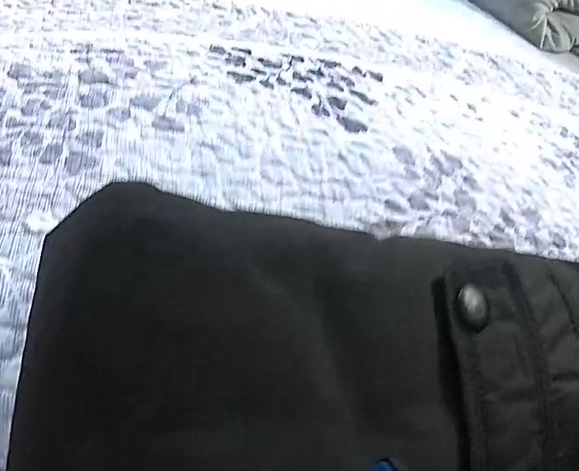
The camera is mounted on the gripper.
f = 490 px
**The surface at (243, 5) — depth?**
0.596 metres

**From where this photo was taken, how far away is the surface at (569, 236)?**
0.423 metres

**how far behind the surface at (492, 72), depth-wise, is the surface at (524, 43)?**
0.218 metres

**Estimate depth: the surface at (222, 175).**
0.333 metres

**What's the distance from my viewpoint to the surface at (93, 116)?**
0.347 metres

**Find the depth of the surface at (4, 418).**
0.195 metres

